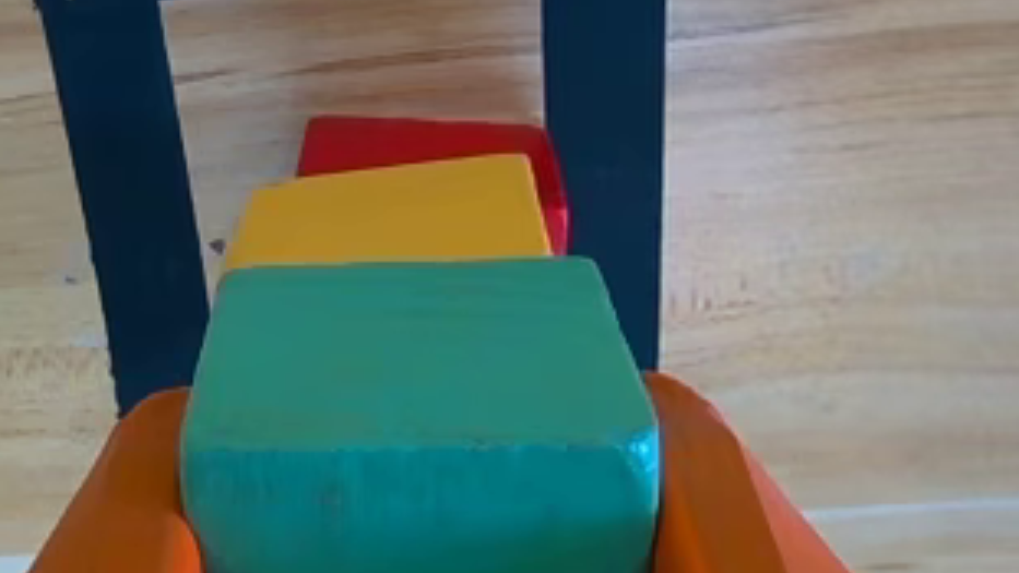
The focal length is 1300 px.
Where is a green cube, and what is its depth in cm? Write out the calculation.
Pixel: (414, 496)
Edge pixels: (192, 522), (657, 506)
Apparent span = sqrt((657 - 192)**2 + (522 - 506)**2) = 465 px
Real span ~ 4.0 cm
Distance = focal length * real span / apparent span = 1300 * 4.0 / 465 = 11.2 cm
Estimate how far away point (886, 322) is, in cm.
23.1
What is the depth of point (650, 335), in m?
0.23
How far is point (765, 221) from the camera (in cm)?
22.4
